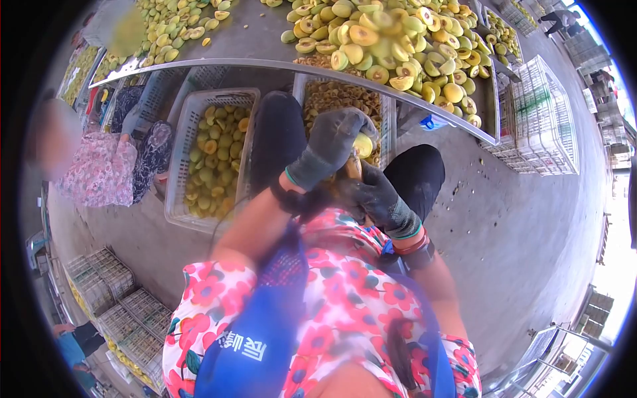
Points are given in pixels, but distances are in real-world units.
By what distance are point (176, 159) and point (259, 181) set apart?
0.544 meters

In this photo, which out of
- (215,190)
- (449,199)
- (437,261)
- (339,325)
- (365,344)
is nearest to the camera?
(365,344)

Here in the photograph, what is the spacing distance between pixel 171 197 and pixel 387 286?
86.4 cm

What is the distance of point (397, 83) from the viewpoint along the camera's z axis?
42.4 cm

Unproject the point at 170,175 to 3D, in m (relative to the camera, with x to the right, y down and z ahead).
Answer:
(-0.682, -0.114, 0.630)

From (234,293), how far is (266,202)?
144 millimetres

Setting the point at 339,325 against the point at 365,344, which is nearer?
the point at 365,344

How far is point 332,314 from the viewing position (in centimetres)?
22.2

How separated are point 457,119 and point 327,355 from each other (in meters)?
0.626

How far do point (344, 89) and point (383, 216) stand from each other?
678mm

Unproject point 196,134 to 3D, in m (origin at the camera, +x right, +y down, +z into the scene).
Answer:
(-0.655, -0.321, 0.749)

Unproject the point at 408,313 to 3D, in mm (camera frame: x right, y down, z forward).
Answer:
(98, 151, 238)

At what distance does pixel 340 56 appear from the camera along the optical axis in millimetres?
416

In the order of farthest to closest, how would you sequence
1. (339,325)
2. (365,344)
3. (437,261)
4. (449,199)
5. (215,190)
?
(449,199)
(215,190)
(437,261)
(339,325)
(365,344)

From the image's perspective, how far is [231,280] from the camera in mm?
215

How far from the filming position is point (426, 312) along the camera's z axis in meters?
0.243

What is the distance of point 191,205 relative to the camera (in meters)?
0.774

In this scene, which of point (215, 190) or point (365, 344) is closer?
point (365, 344)

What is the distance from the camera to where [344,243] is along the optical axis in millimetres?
352

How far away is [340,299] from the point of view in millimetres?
249

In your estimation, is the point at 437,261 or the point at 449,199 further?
the point at 449,199

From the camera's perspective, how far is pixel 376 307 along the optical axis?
0.253 m

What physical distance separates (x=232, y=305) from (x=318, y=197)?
0.203m
